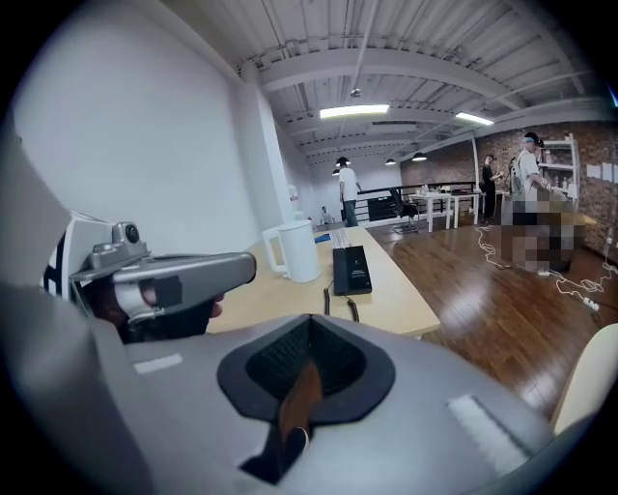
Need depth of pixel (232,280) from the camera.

Looks like 9.6 cm.

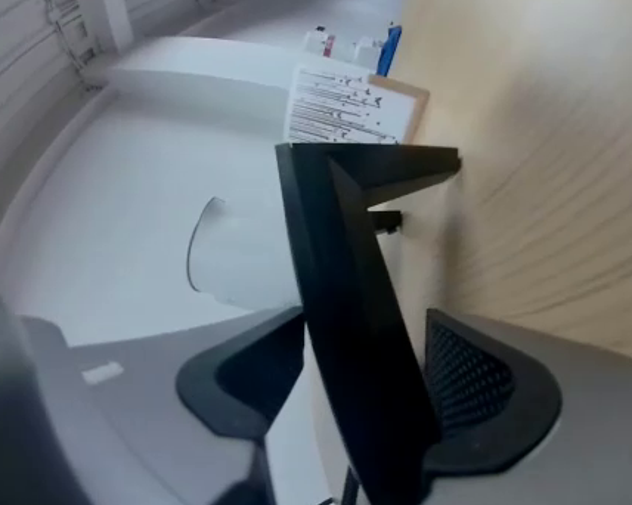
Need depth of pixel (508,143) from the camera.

Looks like 6.9 cm.

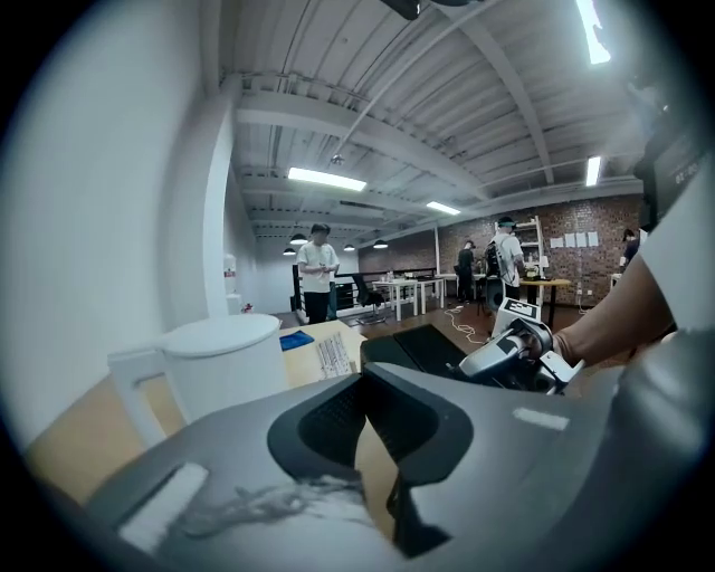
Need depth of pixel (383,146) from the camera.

Looks like 181.3 cm.

